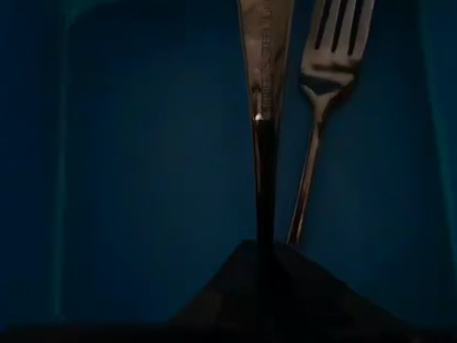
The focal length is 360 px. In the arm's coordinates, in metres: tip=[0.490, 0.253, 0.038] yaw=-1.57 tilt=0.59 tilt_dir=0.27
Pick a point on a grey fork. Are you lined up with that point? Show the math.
Grey fork: at (333, 54)
Spot straight below the gripper: (283, 265)
Error right in the picture ≈ 0.023 m
Error up in the picture ≈ 0.085 m
Picture right, in the arm's axes = (cos(yaw), sin(yaw)) = (cos(-1.57), sin(-1.57)) = (0.001, -1.000)
Picture up, in the arm's axes = (-sin(yaw), cos(yaw)) = (1.000, 0.001)
Move = error right · picture right + error up · picture up = 0.023 · (0.001, -1.000) + 0.085 · (1.000, 0.001) = (0.085, -0.023) m
Target = tip + move = (0.490, 0.253) + (0.085, -0.023) = (0.575, 0.230) m
Distance to move = √(0.085² + (-0.023)²) = 0.088 m
Lined up (within 0.02 m)? 0.088 ≥ 0.02, so no
